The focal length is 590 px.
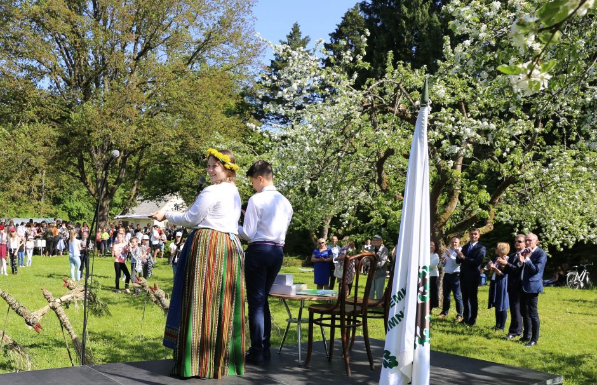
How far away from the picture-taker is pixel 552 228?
13.6 m

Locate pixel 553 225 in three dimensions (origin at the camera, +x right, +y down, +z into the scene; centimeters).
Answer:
(591, 76, 1371)

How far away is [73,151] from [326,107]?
21.0 metres

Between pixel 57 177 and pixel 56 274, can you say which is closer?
pixel 56 274

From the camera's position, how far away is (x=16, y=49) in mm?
26266

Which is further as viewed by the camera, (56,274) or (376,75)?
(376,75)

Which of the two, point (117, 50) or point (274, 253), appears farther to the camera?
point (117, 50)

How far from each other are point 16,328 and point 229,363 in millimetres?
6472

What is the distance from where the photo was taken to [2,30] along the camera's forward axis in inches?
1028

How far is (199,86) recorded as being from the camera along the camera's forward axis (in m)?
29.1

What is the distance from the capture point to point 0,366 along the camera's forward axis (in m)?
6.92

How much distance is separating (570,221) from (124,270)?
37.1 feet

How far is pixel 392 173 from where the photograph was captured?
13438mm

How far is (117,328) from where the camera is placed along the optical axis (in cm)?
997

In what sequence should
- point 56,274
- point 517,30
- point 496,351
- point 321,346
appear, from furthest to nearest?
point 56,274, point 496,351, point 321,346, point 517,30

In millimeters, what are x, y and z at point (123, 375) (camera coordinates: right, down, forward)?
(-1368, 1428, 4629)

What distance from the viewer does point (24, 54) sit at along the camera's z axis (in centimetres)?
2636

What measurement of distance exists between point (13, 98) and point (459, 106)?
21907mm

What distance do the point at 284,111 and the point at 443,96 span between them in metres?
3.56

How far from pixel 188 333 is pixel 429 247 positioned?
196 cm

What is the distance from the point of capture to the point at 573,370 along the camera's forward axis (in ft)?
24.2

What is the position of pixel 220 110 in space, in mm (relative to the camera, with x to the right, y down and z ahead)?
(-4081, -4281, 31047)

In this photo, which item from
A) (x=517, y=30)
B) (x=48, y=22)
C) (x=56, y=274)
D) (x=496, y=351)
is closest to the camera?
(x=517, y=30)
